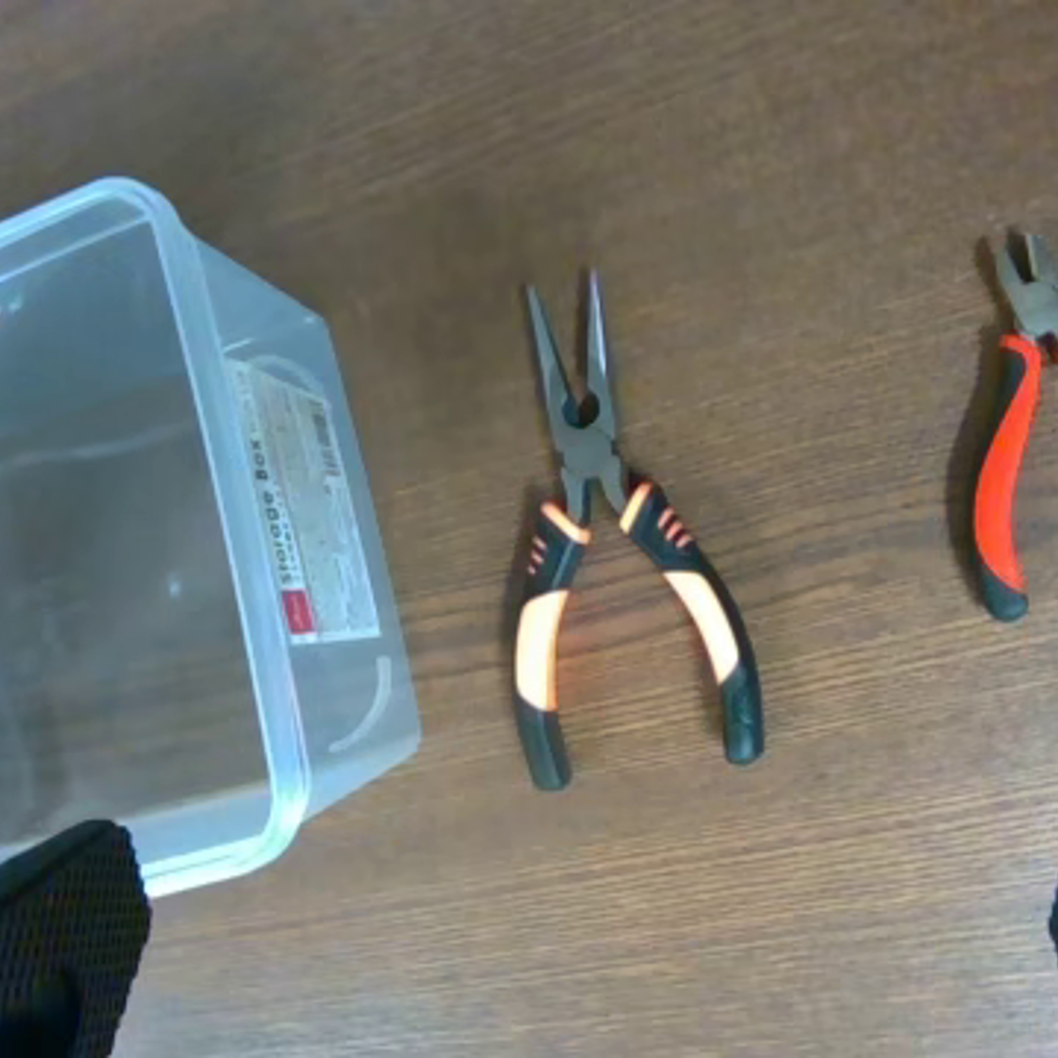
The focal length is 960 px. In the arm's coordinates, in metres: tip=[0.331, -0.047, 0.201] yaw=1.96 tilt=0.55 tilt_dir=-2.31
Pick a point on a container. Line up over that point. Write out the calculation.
Container: at (33, 606)
Where the gripper would land: (770, 680)
Error right in the image ≈ -0.287 m
Error up in the image ≈ 0.020 m
Image right, in the arm's axes = (cos(yaw), sin(yaw)) = (cos(1.96), sin(1.96)) = (-0.379, 0.925)
Image up, in the arm's axes = (-sin(yaw), cos(yaw)) = (-0.925, -0.379)
Move = error right × image right + error up × image up = -0.287 × (-0.379, 0.925) + 0.020 × (-0.925, -0.379) = (0.090, -0.273) m
Goal = tip + move = (0.331, -0.047) + (0.090, -0.273) = (0.421, -0.320) m
Distance to move = √(0.090² + (-0.273)²) = 0.287 m
Lined up before the move (within 0.02 m)? 0.287 ≥ 0.02, so no
